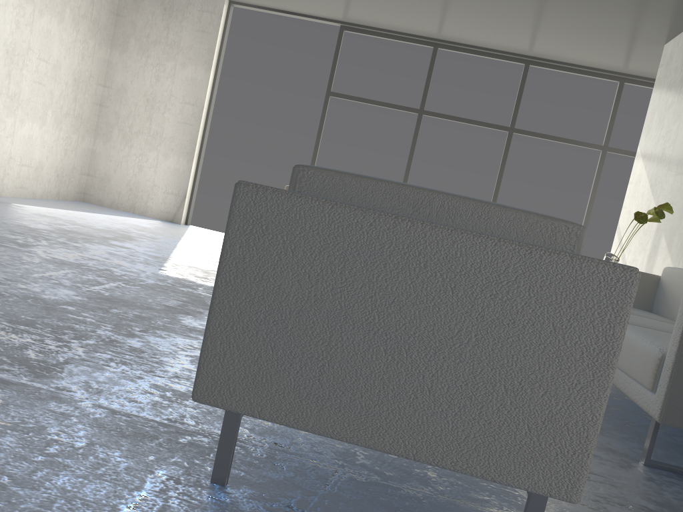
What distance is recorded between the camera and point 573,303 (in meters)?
1.04

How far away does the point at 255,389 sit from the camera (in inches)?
44.3

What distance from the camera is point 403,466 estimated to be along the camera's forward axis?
1.45 meters

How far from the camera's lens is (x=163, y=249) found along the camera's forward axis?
432 centimetres

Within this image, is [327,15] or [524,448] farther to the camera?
[327,15]

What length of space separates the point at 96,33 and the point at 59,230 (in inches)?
123

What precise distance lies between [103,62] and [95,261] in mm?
4102

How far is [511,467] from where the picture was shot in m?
1.07

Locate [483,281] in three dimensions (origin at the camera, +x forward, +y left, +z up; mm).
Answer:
(1057, -254, -45)

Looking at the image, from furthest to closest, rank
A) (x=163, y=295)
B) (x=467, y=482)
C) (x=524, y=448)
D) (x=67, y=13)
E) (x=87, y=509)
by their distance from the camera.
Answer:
(x=67, y=13)
(x=163, y=295)
(x=467, y=482)
(x=524, y=448)
(x=87, y=509)

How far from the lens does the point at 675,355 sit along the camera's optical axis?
178 centimetres

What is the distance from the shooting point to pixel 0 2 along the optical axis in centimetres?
487

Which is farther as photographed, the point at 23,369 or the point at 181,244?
the point at 181,244

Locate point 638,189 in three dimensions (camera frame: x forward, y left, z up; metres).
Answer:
(4.82, -2.42, 0.55)

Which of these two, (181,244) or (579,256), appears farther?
(181,244)

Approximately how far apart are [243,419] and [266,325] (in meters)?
0.51

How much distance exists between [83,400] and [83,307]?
91 centimetres

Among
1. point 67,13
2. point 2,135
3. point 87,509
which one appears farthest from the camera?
point 67,13

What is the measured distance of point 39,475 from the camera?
106cm

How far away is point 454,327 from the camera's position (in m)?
1.07

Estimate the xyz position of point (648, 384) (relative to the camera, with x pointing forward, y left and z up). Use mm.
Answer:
(1889, -981, -410)

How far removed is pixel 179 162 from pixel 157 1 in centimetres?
175

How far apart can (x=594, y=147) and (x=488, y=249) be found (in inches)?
223
